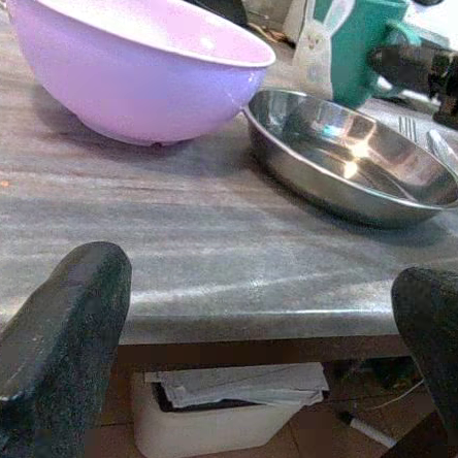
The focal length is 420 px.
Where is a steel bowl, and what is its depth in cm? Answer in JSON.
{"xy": [332, 154], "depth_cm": 30.4}
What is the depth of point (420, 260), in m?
0.23
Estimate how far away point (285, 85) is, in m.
0.43
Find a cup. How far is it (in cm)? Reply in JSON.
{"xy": [341, 30], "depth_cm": 33.1}
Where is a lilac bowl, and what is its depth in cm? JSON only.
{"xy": [149, 71], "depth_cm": 18.0}
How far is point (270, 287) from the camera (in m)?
0.18
